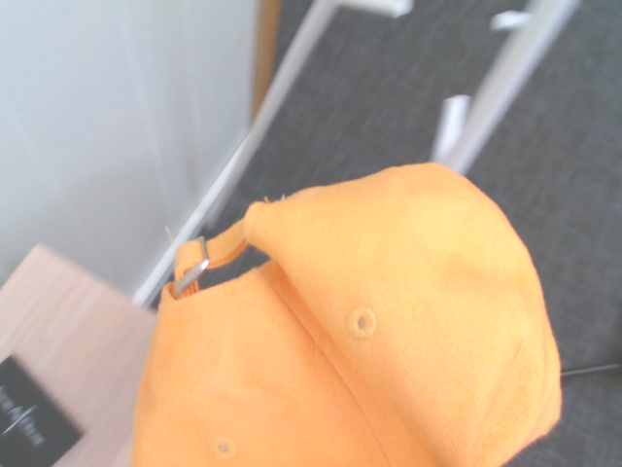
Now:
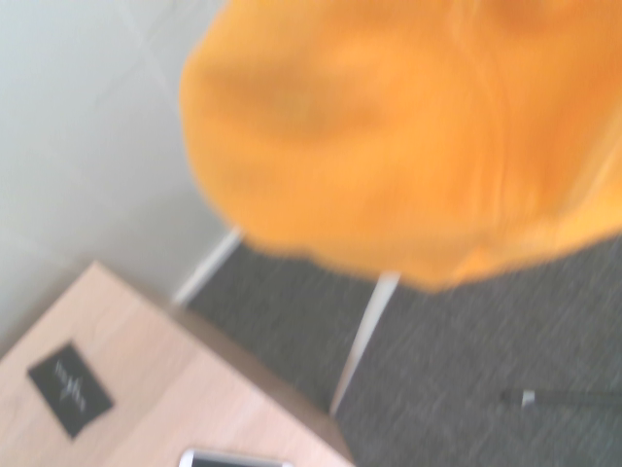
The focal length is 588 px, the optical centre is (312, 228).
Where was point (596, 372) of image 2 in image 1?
[573, 336]
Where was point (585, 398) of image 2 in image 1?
[568, 365]
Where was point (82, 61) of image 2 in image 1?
out of view
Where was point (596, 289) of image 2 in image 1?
[557, 254]
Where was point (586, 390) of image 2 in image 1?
[567, 357]
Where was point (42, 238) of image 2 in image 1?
out of view
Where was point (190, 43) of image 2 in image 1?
out of view
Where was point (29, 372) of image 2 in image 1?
out of view
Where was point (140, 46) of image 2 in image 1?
out of view
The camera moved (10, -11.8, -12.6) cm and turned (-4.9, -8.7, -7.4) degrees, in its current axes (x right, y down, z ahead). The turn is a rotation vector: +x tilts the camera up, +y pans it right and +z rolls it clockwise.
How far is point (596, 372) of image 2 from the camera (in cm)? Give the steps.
Same point in image 1: (573, 336)
Lens distortion: small
Without the rotation = (573, 336) rotated by (4.9, 8.7, 7.4) degrees = (669, 332)
Shift in x = 669 - 596 = 73 px
Pixels from centre = 669 - 312 = 357 px
Depth = (focal length · move right - pixels from centre · move ahead) / shift = (588 · 10 - 357 · (-12.6)) / 73 = (5880 - (-4498.2)) / 73 = 10378.2 / 73 = 142.2 cm
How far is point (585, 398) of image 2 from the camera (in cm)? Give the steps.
Same point in image 1: (568, 365)
Lens distortion: small
Without the rotation = (568, 365) rotated by (4.9, 8.7, 7.4) degrees = (658, 361)
Shift in x = 658 - 585 = 73 px
Pixels from centre = 658 - 312 = 346 px
Depth = (focal length · move right - pixels from centre · move ahead) / shift = (588 · 10 - 346 · (-12.6)) / 73 = (5880 - (-4359.6)) / 73 = 10239.6 / 73 = 140.3 cm
